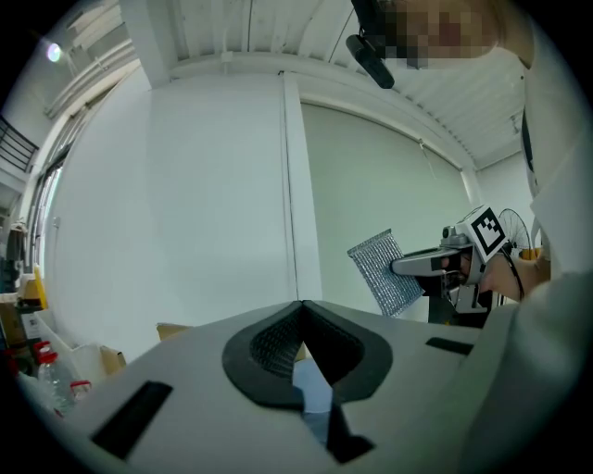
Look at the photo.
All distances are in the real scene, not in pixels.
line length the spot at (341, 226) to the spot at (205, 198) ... 75.0 cm.
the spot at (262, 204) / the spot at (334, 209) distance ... 49.3 cm.
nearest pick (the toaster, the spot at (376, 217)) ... Not in view.
